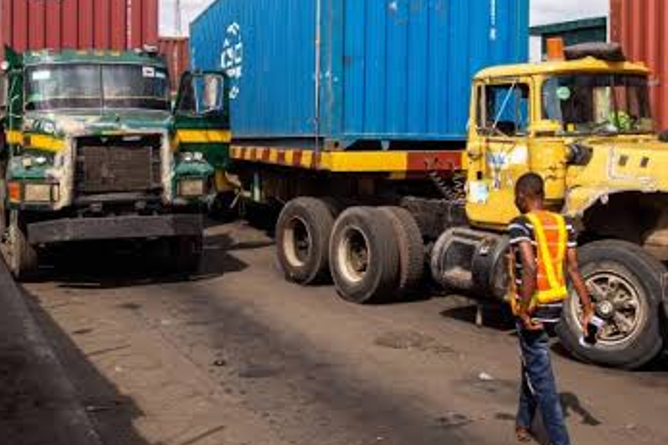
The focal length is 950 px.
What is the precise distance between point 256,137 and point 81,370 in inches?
250

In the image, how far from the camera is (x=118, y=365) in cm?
696

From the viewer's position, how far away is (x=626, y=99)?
761 centimetres

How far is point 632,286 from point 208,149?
5914mm

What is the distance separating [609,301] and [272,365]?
96.5 inches

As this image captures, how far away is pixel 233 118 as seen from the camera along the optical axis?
559 inches

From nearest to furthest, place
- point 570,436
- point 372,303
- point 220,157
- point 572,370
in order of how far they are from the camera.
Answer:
point 570,436
point 572,370
point 372,303
point 220,157

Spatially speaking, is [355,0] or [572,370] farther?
[355,0]

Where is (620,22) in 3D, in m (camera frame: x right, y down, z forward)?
(3.39, -2.37, 11.02)

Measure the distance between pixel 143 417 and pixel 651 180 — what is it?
3.76 m

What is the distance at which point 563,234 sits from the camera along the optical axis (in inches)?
199

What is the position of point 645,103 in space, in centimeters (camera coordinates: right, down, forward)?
(257, -98, 773)

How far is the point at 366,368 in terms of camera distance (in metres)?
6.85

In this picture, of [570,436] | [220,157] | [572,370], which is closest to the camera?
[570,436]

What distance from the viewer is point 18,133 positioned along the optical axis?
32.6 ft

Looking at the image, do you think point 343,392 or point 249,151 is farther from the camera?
point 249,151

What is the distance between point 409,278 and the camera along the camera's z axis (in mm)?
8952

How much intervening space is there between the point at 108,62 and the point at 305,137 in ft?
7.95

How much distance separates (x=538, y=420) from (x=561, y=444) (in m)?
0.79

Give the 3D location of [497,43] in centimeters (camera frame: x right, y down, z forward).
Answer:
(173, -190, 990)

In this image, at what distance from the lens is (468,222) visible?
8.54m

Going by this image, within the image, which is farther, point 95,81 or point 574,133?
point 95,81

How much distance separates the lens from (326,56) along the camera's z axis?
946 centimetres
